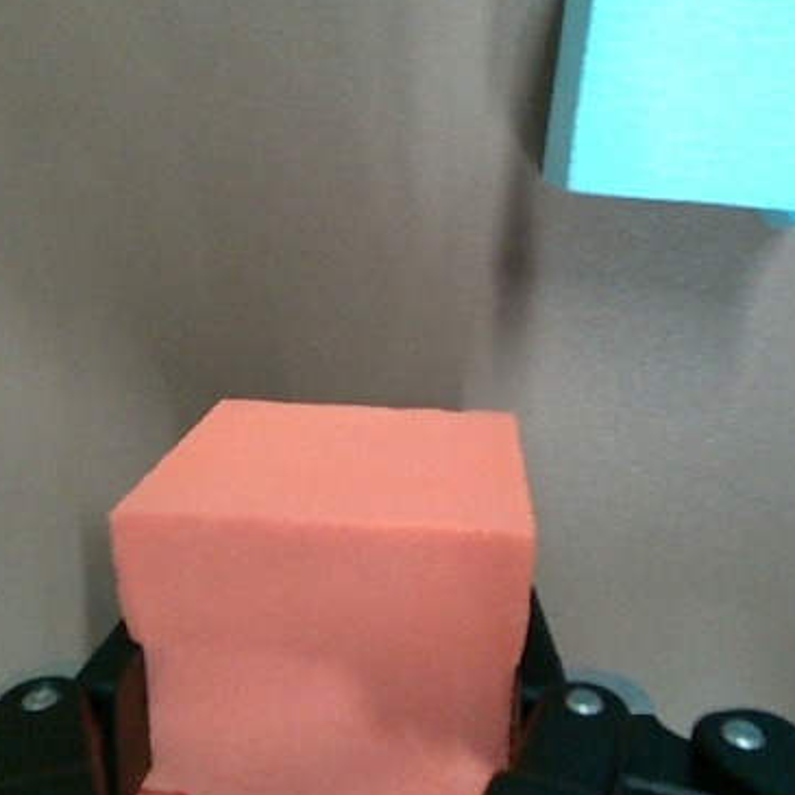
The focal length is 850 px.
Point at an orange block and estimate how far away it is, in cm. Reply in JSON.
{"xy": [327, 560], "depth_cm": 11.8}
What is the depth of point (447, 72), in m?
0.20
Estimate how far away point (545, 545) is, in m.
0.22
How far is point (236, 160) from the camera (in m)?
0.21
